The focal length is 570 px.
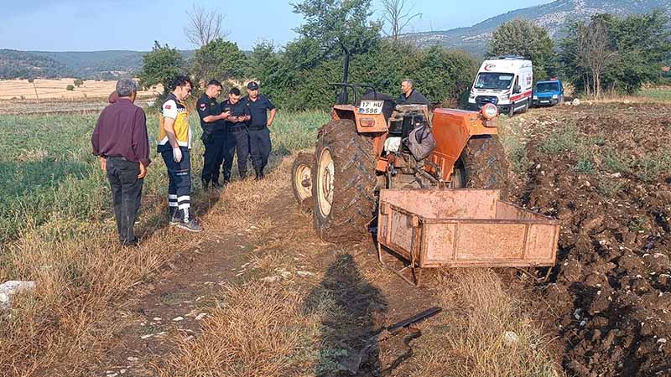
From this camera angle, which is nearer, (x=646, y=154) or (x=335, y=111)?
(x=335, y=111)

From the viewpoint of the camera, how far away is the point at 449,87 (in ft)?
97.3

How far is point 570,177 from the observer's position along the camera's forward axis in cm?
826

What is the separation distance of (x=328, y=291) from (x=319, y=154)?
1.97 metres

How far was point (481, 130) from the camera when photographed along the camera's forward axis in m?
5.50

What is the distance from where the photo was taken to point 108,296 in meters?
4.35

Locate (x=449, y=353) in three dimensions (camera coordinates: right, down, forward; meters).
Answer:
(0.70, 1.01, 3.50)

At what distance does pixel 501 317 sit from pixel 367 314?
95cm

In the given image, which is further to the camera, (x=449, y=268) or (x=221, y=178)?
(x=221, y=178)

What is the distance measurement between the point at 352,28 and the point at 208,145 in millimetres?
20406

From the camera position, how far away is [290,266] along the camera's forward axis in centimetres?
519

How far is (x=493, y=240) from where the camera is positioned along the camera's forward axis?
14.1 ft

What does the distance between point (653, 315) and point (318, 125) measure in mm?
14295

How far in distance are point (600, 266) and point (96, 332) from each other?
381cm

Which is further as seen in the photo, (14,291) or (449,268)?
(449,268)

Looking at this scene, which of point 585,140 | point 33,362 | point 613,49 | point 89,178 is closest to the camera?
point 33,362

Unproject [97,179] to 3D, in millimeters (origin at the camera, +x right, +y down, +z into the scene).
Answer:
(-3380, -125, 8094)

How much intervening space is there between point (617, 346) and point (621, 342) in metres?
0.05

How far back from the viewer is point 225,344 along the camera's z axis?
357 centimetres

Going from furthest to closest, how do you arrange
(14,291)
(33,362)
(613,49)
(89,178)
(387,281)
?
(613,49) → (89,178) → (387,281) → (14,291) → (33,362)

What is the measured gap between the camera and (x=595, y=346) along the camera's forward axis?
11.3 feet

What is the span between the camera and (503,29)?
3875cm

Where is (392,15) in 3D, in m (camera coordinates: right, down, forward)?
(4.12, -12.43, 40.88)
